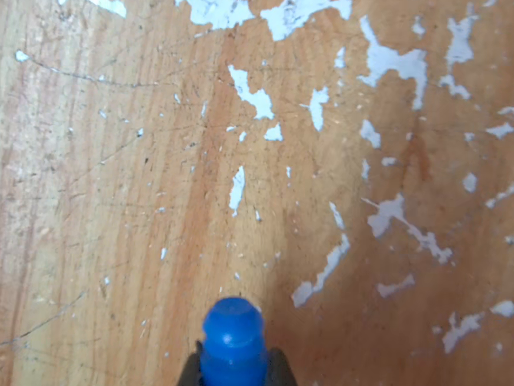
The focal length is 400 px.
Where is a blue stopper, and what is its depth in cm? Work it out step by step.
Pixel: (234, 355)
Edges: (200, 363), (266, 363)
Size in the image = 266 - 200 = 66 px
Real size ≈ 1.4 cm
Distance = focal length * real size / size in the image = 400 * 1.4 / 66 = 8.5 cm
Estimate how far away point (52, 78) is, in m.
0.136
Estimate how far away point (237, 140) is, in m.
0.143
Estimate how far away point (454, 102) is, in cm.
14.9
